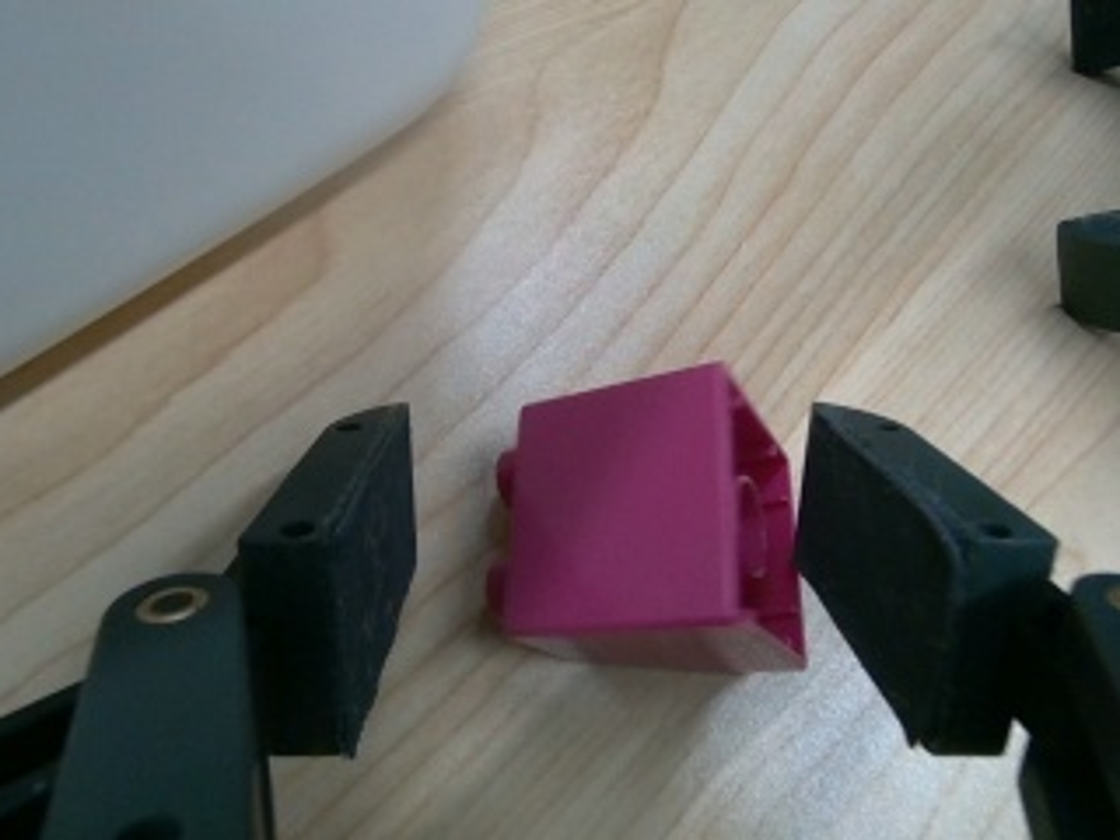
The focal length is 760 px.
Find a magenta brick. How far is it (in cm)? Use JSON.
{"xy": [649, 526], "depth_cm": 8.6}
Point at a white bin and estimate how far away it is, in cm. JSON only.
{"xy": [57, 173], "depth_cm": 8.2}
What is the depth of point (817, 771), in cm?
10.3
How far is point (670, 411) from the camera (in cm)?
9.1
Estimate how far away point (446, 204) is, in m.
0.135
